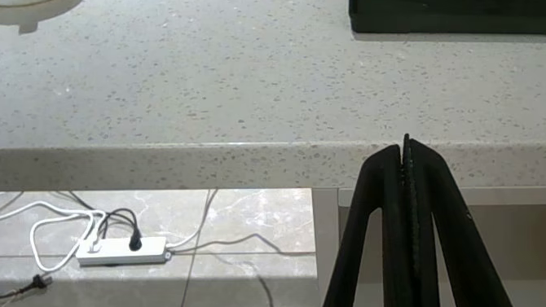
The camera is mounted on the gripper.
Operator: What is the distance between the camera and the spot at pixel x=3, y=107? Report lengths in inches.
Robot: The spot at pixel x=3, y=107 sits about 15.0 in away.
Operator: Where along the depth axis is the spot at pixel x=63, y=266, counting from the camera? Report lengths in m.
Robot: Its depth is about 1.414 m.
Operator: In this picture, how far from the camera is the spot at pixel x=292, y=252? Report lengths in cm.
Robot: The camera is 136.2 cm from the spot at pixel x=292, y=252.
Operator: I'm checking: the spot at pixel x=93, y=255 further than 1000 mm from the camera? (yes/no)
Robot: Yes
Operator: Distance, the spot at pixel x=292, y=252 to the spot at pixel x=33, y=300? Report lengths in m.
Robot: Around 0.625 m, point to point.
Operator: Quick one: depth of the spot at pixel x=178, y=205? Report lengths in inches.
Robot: About 59.2 in from the camera.
